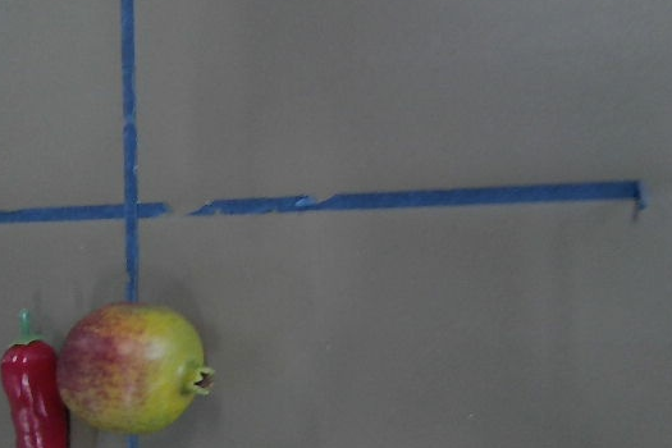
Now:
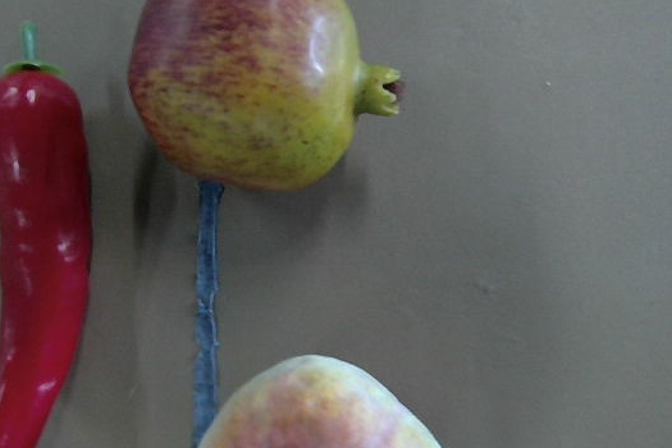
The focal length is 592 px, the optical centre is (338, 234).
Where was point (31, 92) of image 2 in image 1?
[24, 359]
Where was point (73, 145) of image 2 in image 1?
[52, 381]
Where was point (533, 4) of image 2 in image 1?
[321, 291]
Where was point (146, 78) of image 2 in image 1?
[63, 388]
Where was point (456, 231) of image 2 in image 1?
[273, 438]
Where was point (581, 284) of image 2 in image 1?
out of view
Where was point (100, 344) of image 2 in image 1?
out of view
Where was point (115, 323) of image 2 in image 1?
out of view
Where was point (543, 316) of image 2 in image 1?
out of view
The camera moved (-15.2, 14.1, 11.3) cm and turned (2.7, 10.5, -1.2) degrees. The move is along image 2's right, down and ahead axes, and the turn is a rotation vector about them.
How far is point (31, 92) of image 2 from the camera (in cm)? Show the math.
Match in image 1: (24, 359)
Lens distortion: small
Without the rotation = (24, 359) rotated by (-2.7, -10.5, 1.2) degrees = (-140, 398)
Parallax in y = 398 - 92 = 306 px
Pixels from centre = 398 - 234 = 164 px
Depth = (focal length × move down - pixels from centre × move ahead) / parallax = (592 × 14.1 - 164 × 11.3) / 306 = (8347.2 - 1853.2) / 306 = 6494 / 306 = 21.2 cm
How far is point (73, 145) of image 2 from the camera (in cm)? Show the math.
Match in image 1: (52, 381)
Lens distortion: small
Without the rotation = (52, 381) rotated by (-2.7, -10.5, 1.2) degrees = (-106, 422)
Parallax in y = 422 - 145 = 277 px
Pixels from centre = 422 - 234 = 188 px
Depth = (focal length × move down - pixels from centre × move ahead) / parallax = (592 × 14.1 - 188 × 11.3) / 277 = (8347.2 - 2124.4) / 277 = 6222.8 / 277 = 22.5 cm
